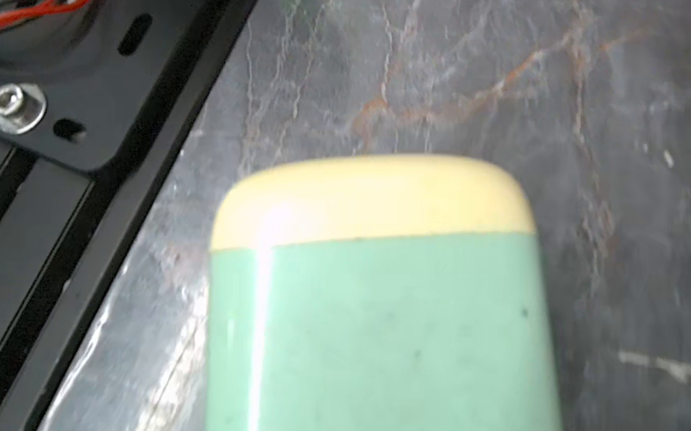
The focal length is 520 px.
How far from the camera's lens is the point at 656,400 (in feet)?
0.472

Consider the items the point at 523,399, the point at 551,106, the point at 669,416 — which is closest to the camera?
the point at 523,399

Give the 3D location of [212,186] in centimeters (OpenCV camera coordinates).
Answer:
(-4.2, -1.0, 17.1)

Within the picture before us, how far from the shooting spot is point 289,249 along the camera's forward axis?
0.252ft

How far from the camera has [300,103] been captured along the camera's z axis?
0.575 feet

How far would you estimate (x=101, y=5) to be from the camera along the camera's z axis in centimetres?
17.6

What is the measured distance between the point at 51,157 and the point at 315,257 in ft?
0.408

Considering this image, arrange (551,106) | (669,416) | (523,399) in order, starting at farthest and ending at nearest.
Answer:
(551,106), (669,416), (523,399)

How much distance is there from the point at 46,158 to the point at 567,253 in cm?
16.1

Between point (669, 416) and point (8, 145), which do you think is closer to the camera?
point (669, 416)

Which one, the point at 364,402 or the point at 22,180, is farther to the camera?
the point at 22,180

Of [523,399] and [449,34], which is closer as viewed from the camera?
[523,399]

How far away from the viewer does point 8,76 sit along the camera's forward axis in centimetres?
17.2

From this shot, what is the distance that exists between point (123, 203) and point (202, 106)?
0.126 feet

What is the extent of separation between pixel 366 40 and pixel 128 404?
128 millimetres

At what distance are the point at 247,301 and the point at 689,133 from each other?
15.6 centimetres

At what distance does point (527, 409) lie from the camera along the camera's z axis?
71 millimetres

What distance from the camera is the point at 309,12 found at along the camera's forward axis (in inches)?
7.23

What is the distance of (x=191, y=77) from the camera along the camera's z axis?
0.587ft

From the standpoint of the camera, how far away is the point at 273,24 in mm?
184

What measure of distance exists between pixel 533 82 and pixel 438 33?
1.43 inches

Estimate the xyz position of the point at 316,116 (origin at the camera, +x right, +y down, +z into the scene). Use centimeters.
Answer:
(-0.9, -3.2, 17.3)

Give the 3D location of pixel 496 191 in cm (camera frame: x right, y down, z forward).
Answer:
(2.4, -0.4, 8.0)
